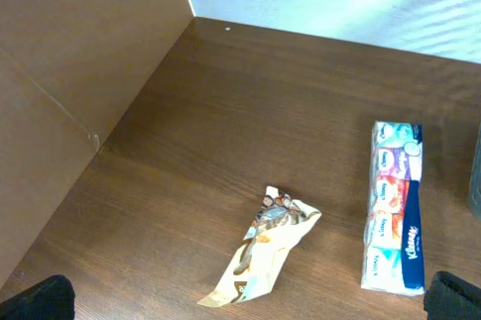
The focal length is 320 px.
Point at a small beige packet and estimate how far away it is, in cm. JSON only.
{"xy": [286, 219], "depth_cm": 48.0}
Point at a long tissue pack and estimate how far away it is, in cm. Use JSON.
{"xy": [394, 251], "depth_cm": 43.5}
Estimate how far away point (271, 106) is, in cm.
65.3
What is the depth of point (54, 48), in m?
0.526
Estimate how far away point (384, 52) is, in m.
0.673
